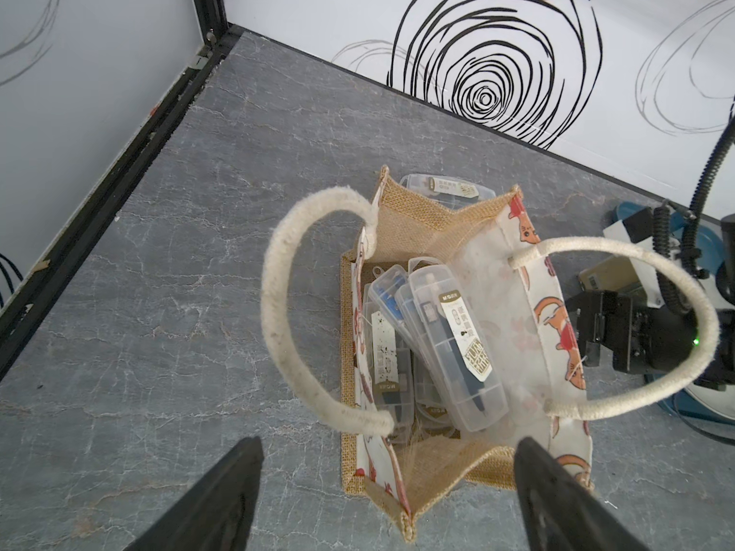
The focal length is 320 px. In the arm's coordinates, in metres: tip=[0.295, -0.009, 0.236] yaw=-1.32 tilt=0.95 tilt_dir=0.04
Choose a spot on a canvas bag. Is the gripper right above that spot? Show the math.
Canvas bag: at (434, 227)
Spot straight below the gripper: (319, 437)
Error right in the image: about 0.072 m
Error up in the image: about 0.148 m
Image right, in the arm's axes = (cos(yaw), sin(yaw)) = (cos(-1.32), sin(-1.32)) = (0.248, -0.969)
Image up, in the arm's axes = (-sin(yaw), cos(yaw)) = (0.969, 0.248)
Move = error right * image right + error up * image up = 0.072 * (0.248, -0.969) + 0.148 * (0.969, 0.248) = (0.161, -0.033) m
Goal = tip + move = (0.295, -0.009) + (0.161, -0.033) = (0.456, -0.042) m
Length of the move = sqrt(0.161^2 + (-0.033)^2) = 0.164 m
Lined up (within 0.02 m)? 0.164 >= 0.02, so no
